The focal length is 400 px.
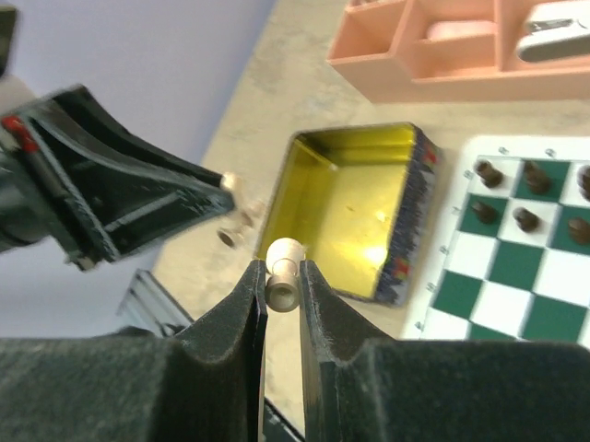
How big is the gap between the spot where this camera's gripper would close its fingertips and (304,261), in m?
0.011

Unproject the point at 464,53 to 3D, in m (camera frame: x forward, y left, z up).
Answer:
(0.373, -0.156, 0.155)

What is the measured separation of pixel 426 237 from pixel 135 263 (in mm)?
555

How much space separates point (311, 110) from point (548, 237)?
1.129 feet

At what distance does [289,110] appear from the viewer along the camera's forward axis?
0.594 meters

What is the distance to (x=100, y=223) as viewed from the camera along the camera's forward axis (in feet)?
0.762

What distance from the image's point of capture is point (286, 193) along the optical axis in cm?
48.2

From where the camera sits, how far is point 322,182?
19.54 inches

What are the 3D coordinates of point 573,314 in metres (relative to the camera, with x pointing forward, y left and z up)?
(0.287, -0.201, -0.067)

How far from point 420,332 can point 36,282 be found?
0.598 metres

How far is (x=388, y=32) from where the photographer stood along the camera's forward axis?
1.428ft

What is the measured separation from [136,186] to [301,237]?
0.903 ft

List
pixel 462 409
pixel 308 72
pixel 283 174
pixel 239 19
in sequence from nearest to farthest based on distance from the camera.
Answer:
pixel 462 409
pixel 283 174
pixel 308 72
pixel 239 19

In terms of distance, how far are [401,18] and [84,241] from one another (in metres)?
0.363

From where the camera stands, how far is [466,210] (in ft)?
1.200

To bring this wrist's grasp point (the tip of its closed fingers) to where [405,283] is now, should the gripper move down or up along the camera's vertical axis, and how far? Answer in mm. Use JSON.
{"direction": "down", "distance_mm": 40}

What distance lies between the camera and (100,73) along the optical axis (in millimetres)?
605

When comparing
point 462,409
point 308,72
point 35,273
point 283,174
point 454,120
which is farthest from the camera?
point 35,273

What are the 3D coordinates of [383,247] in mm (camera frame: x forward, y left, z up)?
(406, -90, -27)

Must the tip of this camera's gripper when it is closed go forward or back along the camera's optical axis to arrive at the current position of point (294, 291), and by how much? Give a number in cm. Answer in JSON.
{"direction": "back", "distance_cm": 1.8}

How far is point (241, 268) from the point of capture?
55.4cm

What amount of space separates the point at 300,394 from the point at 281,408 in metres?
0.032

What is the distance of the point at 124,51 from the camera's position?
2.029ft

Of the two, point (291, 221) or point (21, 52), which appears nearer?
point (291, 221)

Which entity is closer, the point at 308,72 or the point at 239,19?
the point at 308,72

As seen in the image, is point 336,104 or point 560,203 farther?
point 336,104

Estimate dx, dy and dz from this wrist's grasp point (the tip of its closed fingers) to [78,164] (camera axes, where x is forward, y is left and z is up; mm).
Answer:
(73, 118, 50)
